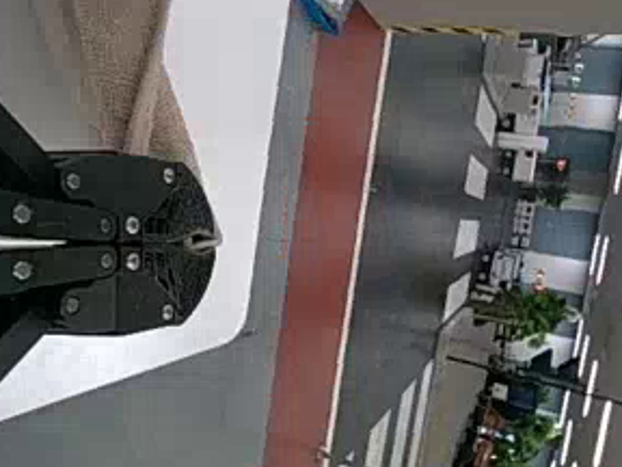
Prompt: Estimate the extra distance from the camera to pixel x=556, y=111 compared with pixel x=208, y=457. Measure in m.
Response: 10.49 m.

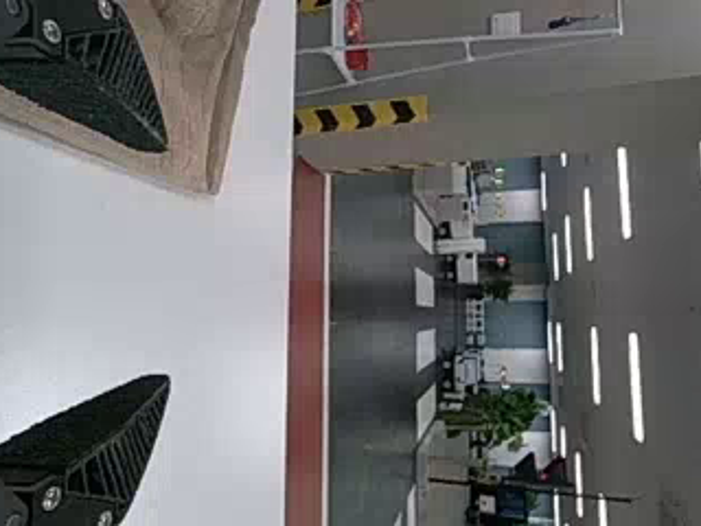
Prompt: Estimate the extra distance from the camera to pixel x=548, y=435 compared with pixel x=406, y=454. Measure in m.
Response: 6.19 m.

